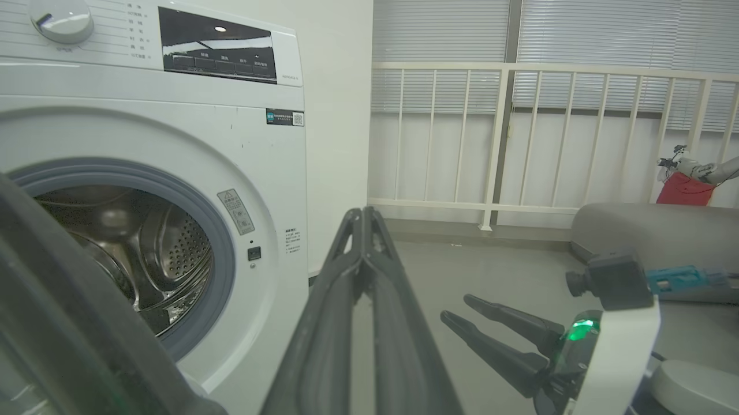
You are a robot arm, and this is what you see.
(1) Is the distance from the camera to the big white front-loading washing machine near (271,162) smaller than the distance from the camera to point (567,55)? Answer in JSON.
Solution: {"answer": true}
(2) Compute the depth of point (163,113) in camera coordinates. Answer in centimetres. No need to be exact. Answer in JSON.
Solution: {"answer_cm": 36}
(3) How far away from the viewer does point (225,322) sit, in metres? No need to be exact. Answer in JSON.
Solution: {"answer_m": 0.49}
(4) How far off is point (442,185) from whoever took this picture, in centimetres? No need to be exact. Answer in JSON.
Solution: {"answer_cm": 190}
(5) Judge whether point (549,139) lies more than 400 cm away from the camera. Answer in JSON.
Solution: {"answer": false}
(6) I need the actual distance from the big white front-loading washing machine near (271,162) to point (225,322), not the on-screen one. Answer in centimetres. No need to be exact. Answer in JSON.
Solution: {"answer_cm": 29}
